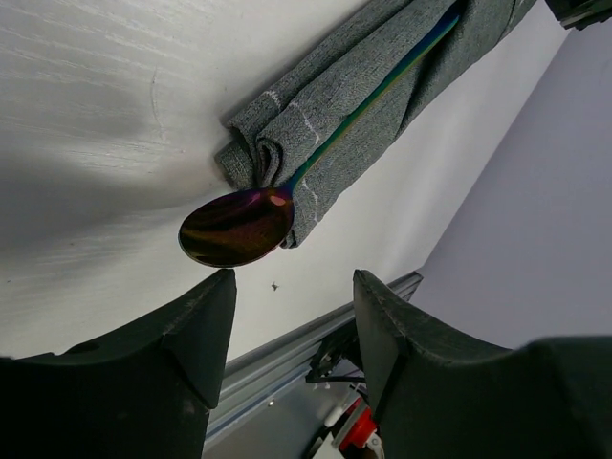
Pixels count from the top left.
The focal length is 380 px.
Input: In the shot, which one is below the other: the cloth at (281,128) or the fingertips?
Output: the fingertips
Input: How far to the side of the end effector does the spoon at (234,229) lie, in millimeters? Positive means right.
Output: -23
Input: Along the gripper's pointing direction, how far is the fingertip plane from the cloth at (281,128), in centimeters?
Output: 4.8
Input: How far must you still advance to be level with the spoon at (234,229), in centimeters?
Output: 1.3
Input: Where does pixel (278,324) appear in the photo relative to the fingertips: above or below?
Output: below
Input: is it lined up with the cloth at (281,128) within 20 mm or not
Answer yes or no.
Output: no
